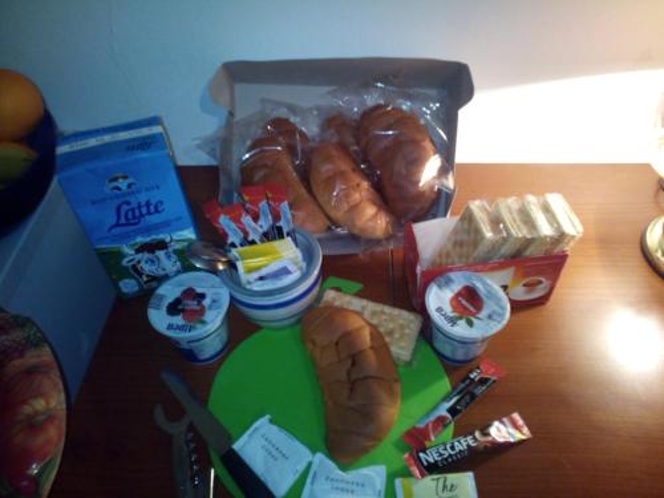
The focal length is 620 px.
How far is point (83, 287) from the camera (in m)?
0.75
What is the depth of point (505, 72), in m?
0.69
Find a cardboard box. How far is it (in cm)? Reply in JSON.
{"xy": [330, 76], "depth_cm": 70.1}
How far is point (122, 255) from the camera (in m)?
0.61
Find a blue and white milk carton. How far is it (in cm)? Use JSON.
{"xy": [128, 201], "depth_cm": 57.9}
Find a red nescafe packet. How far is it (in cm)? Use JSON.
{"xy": [468, 446], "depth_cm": 52.5}
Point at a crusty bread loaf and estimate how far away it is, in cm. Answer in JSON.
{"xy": [352, 380], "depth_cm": 54.3}
